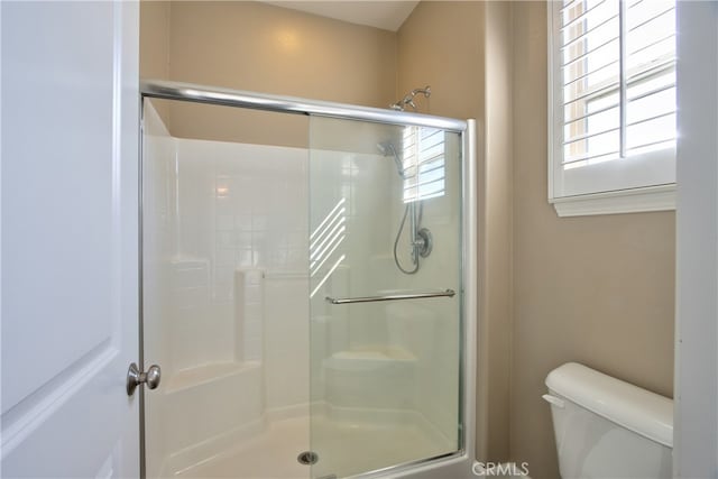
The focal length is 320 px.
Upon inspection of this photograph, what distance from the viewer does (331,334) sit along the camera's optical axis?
146 cm

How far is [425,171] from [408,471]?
1396mm

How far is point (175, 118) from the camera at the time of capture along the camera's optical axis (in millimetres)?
1851

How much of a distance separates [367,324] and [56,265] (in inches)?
51.2

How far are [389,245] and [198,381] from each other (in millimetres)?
1264

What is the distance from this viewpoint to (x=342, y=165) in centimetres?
146

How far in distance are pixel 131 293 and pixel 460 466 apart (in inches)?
61.4

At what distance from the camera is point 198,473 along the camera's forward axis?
4.95 feet

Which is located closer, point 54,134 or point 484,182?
point 54,134

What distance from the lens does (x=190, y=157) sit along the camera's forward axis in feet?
6.12

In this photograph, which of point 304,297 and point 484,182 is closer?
point 484,182

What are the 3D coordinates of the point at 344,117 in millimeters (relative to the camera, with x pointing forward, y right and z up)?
(1356, -60, 526)

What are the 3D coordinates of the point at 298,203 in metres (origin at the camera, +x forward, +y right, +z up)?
(2.11, -0.40, 0.24)

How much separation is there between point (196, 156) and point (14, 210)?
1745 mm

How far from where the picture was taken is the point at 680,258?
41 cm

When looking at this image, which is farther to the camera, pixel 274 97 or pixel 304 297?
pixel 304 297

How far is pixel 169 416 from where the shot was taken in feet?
5.14

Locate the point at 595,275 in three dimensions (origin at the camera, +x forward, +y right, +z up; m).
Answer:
(1.12, 0.84, -0.13)

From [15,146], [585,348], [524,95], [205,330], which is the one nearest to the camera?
[15,146]

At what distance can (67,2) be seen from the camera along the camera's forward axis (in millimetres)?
412

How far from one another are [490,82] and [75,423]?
1701 mm

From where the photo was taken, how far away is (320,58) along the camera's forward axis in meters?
2.15

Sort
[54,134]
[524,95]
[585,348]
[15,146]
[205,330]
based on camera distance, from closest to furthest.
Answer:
[15,146]
[54,134]
[585,348]
[524,95]
[205,330]
